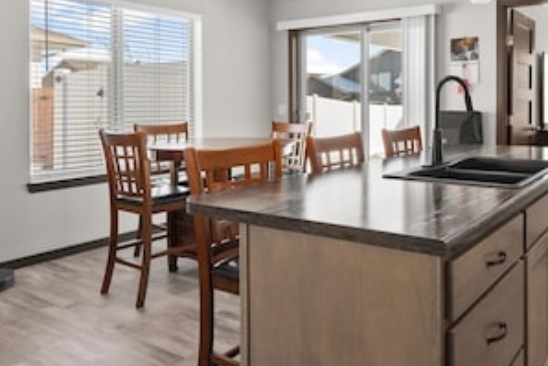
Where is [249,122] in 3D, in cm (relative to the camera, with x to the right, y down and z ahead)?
(-23, -70, 585)

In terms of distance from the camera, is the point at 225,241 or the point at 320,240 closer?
the point at 320,240

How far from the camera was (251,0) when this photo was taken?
5.65m

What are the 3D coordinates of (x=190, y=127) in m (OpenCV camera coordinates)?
(-0.77, -0.58, 5.34)

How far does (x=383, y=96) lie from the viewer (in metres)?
5.18

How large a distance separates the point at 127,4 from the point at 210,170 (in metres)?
3.30

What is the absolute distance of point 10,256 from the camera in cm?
438

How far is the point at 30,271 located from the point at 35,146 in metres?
0.92

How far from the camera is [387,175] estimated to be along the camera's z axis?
6.62 ft

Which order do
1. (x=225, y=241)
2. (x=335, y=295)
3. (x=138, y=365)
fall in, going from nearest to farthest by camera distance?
(x=335, y=295)
(x=225, y=241)
(x=138, y=365)

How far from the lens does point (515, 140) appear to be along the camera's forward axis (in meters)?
4.28

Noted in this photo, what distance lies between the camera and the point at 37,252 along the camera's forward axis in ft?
14.8

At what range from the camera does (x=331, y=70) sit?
5.60 metres

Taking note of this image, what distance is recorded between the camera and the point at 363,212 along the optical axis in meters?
1.40

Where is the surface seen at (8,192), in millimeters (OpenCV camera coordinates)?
(-1841, 12, 4322)

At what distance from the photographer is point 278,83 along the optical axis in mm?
5962

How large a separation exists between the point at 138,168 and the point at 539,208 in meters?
2.42

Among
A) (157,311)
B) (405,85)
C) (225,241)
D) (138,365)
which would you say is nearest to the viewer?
(225,241)

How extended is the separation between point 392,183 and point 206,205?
68 cm

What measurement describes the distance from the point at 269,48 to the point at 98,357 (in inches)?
157

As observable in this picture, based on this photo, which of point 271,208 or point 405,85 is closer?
point 271,208

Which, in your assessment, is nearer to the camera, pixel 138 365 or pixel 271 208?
pixel 271 208

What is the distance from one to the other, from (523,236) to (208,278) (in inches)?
44.6
